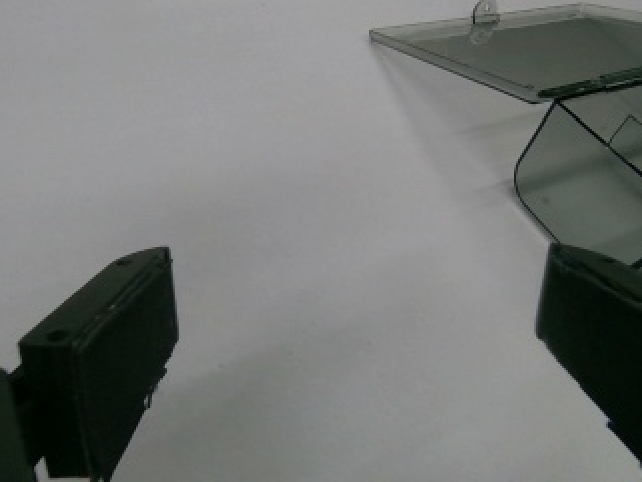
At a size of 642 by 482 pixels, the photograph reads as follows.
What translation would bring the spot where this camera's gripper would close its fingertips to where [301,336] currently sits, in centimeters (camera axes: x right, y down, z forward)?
(-1.3, 2.4, 2.5)

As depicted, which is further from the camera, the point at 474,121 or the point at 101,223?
the point at 474,121

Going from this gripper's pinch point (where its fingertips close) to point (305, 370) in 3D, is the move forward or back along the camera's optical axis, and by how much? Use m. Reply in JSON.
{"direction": "forward", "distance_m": 0.018}

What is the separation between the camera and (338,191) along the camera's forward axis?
177 millimetres

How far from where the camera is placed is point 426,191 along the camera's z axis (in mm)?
184

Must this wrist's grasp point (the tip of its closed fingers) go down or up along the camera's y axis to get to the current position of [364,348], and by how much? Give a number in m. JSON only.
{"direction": "down", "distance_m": 0.028}

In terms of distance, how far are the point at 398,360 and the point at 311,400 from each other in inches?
1.20

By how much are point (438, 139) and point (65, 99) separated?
17.0 cm

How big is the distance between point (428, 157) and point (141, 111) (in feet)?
0.426

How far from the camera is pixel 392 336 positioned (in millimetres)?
142

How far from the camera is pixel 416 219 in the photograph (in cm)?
17.4

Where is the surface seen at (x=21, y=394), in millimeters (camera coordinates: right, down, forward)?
(-44, 23, 62)

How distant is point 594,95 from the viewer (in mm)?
169

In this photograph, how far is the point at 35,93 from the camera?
186 mm

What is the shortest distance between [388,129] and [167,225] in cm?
11.1

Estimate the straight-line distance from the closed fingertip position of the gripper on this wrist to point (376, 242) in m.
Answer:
0.054

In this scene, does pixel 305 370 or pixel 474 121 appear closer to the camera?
pixel 305 370

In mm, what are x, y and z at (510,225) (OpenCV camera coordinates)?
(77, -6, 179)

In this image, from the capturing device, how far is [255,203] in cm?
16.7

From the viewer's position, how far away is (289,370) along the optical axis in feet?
0.427

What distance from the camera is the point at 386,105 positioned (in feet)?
0.710

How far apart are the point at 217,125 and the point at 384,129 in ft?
0.252

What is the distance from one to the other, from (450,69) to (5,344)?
229 mm

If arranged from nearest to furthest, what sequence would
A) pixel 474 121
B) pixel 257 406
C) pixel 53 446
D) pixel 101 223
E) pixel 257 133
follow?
pixel 53 446
pixel 257 406
pixel 101 223
pixel 257 133
pixel 474 121

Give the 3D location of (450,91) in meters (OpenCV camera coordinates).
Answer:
(0.069, -0.079, 0.232)

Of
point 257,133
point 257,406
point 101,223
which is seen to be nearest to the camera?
point 257,406
